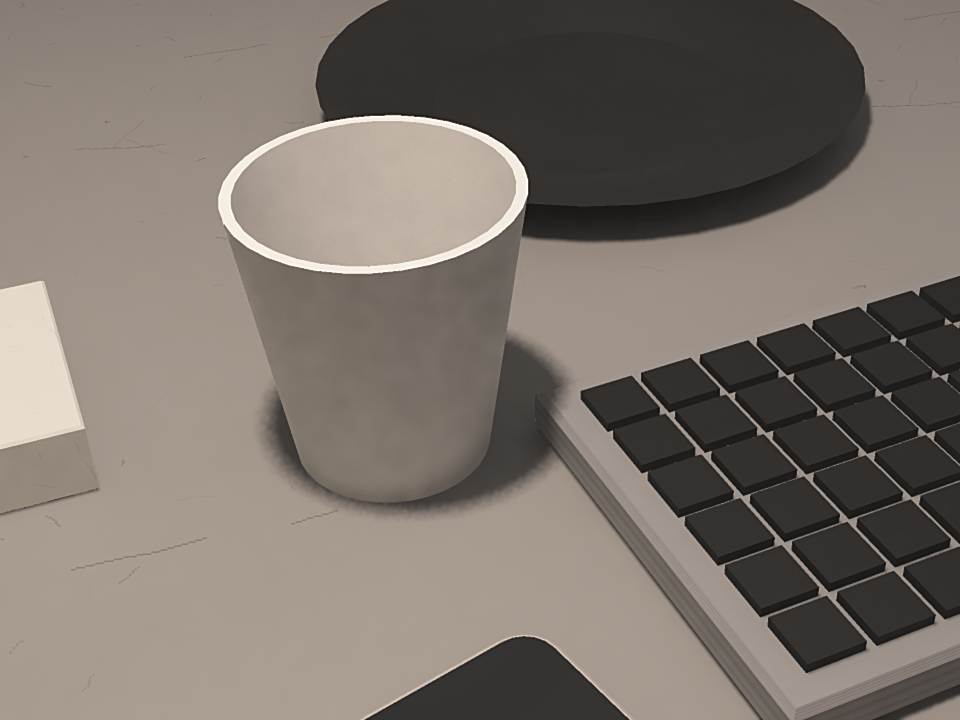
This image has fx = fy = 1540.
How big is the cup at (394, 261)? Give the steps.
True size ≈ 10.3 cm
Opposite edges: (348, 118), (465, 477)
Size in the image = √((465 - 348)² + (477 - 118)²) = 378 px
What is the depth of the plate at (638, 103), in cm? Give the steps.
True size ≈ 19.7 cm
Opposite edges: (319, 103), (860, 103)
Size in the image = 860 - 319 = 541 px
Distance = focal length × true size / size in the image = 1540 × 19.7 / 541 = 56.1 cm
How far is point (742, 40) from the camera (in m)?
0.619
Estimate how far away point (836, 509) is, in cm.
38.9
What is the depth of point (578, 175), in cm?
54.4
